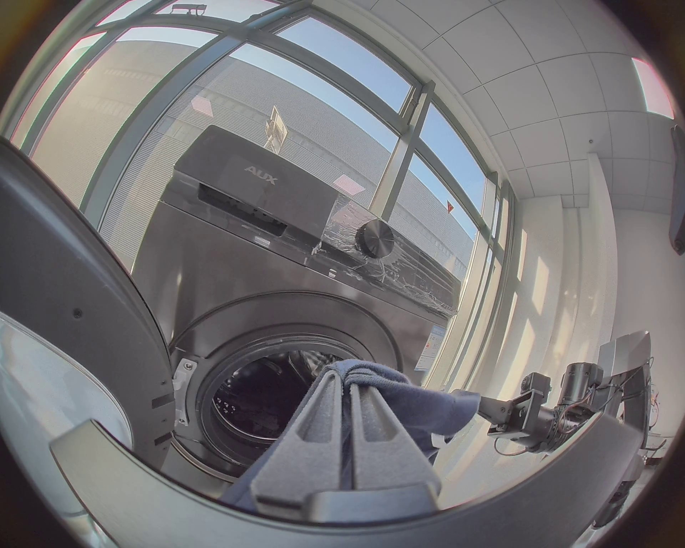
- the depth at the spot at (351,162)?
- 1102 mm
- How far is the spot at (351,162) to the spot at (445,212)?
- 1025 mm
- Which lies at the greater depth: the spot at (320,133) or the spot at (226,297)?
- the spot at (320,133)
- camera to the spot at (381,277) distance pls
- 289 mm
- Quick check: how far is the spot at (226,297) from the spot at (361,103)?
- 1542 mm
- does the spot at (361,103) exceed 620 mm in distance from the camera
Answer yes or no.
- yes
- Hey, which is nearer the camera, the spot at (236,416) or the spot at (445,212)?
- the spot at (236,416)
- Distance of the spot at (381,277) relative to the spot at (236,416)?
- 471 mm
